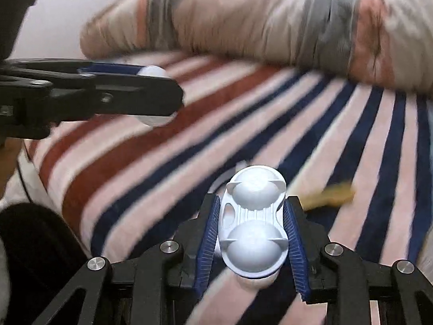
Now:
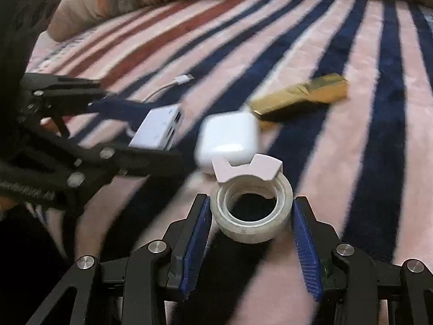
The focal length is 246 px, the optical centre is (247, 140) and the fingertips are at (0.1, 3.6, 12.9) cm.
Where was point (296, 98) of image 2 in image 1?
[320, 203]
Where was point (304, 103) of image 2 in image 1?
[324, 205]
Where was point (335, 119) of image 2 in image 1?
[342, 218]
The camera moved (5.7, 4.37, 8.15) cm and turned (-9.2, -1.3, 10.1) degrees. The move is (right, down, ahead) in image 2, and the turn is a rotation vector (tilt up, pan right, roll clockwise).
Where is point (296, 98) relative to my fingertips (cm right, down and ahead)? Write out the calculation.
In image 1: (320, 203)
Lens distortion: too large to triangulate
Depth by eye ≈ 18.6 cm
Right of the camera = (x - centre x) * depth / focal length = (296 - 247) * 18.6 / 246 = 3.7 cm
Down from the camera = (y - centre y) * depth / focal length = (98 - 140) * 18.6 / 246 = -3.2 cm
Offset = (right, down, depth) - fingertips = (3.7, -3.2, 18.6) - (0.1, 3.6, 12.9) = (3.6, -6.8, 5.7) cm
Between the fingers? no
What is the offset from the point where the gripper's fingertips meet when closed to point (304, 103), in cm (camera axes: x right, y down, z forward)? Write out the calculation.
In image 1: (324, 205)
Lens distortion: too large to triangulate
Depth by eye ≈ 19.0 cm
Right of the camera ≈ 4.5 cm
Down from the camera ≈ -3.0 cm
Offset = (right, down, depth) - fingertips = (4.5, -3.0, 19.0) - (0.1, 3.6, 12.9) = (4.4, -6.6, 6.1) cm
Between the fingers? no
